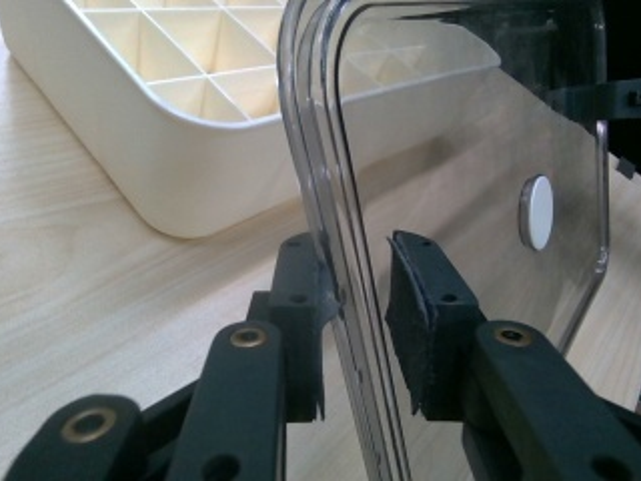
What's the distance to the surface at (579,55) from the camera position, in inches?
11.1
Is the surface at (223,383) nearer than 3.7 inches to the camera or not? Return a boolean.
true
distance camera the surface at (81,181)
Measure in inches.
8.5
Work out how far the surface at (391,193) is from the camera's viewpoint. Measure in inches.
6.0
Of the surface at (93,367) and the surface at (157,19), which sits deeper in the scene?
surface at (157,19)
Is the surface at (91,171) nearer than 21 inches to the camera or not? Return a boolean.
true
